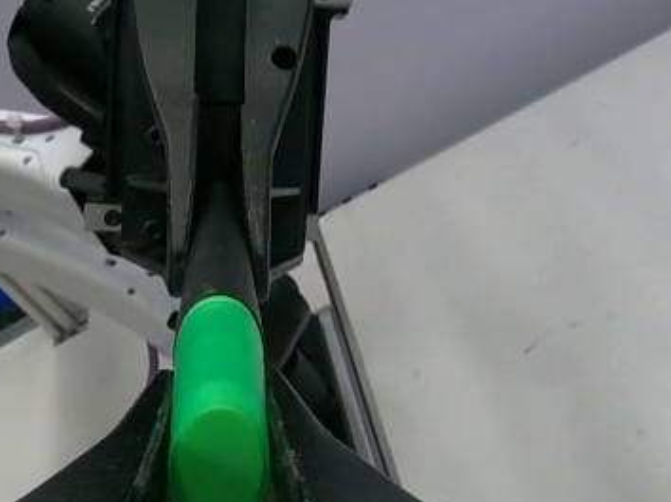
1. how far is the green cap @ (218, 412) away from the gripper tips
~3.8cm.
